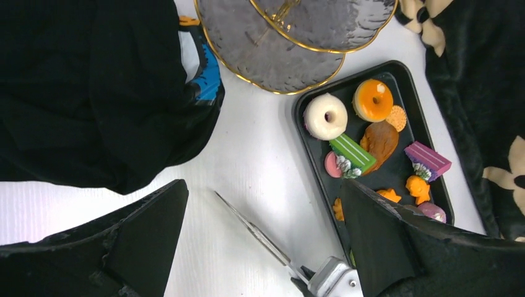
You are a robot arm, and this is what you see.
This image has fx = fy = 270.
With the camera held level facing south, which way from centre lies the black cloth near [103, 123], west or east?
=> east
Suppose the photo fades out column by column, beginning on the left. Is the orange donut near [373, 102] gone before the middle of the picture?
=> no
